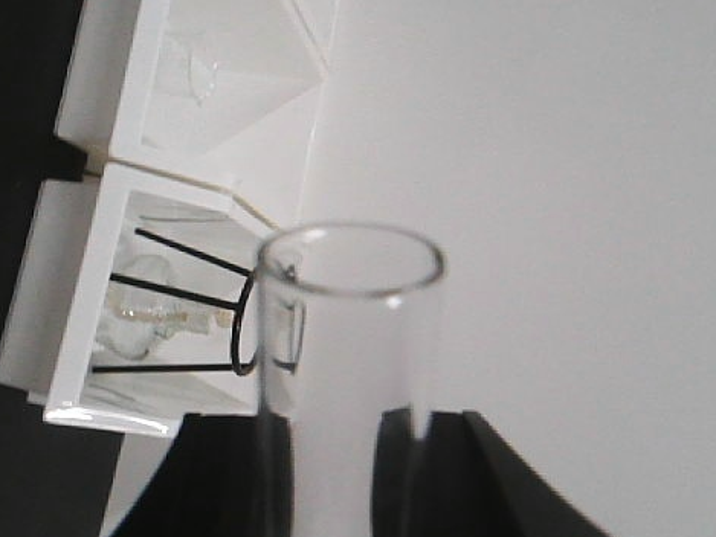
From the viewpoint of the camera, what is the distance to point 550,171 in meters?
0.638

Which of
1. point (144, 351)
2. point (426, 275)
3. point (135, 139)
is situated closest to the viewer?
point (426, 275)

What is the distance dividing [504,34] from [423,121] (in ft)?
0.325

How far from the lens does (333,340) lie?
10.4 centimetres

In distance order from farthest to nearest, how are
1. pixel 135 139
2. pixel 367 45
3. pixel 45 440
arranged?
pixel 367 45, pixel 45 440, pixel 135 139

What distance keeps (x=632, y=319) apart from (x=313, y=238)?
0.554m

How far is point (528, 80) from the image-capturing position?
644mm

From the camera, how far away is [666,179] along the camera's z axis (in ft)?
2.061

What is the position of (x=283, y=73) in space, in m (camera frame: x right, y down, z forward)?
(-0.063, -0.164, 0.636)

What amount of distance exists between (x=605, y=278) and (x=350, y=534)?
1.839ft

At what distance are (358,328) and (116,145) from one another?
14.20 inches

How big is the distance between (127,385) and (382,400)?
488 mm

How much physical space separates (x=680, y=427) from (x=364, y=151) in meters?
0.341

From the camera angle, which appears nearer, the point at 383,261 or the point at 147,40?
the point at 383,261

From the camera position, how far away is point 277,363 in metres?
0.108

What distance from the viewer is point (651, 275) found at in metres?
0.624

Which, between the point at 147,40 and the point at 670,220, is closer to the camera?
the point at 147,40

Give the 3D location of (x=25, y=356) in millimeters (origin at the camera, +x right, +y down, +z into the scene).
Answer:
(-189, 50, 425)

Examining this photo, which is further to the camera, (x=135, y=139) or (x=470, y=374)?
(x=470, y=374)

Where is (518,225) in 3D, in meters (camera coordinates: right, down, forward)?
(0.133, -0.036, 0.638)

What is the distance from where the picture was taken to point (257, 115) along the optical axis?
654 millimetres

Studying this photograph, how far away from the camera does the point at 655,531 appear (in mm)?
606

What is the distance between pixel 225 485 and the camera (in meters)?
0.094
